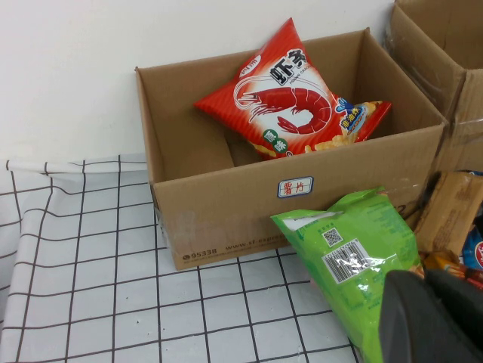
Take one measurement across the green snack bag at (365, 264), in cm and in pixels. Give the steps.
True size ≈ 10.2 cm
Opposite edges: (323, 292), (413, 234)
Size in pixels = √((413 − 323)² + (292 − 234)²) = 107 px
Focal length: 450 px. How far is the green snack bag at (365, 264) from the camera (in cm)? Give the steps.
Depth = focal length × true size ÷ size in pixels = 450 × 10.2 ÷ 107 = 42.9 cm
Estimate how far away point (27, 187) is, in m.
0.623
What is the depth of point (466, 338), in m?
0.081
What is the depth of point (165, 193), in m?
0.439
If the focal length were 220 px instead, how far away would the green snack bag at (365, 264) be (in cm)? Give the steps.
Depth = focal length × true size ÷ size in pixels = 220 × 10.2 ÷ 107 = 21.0 cm
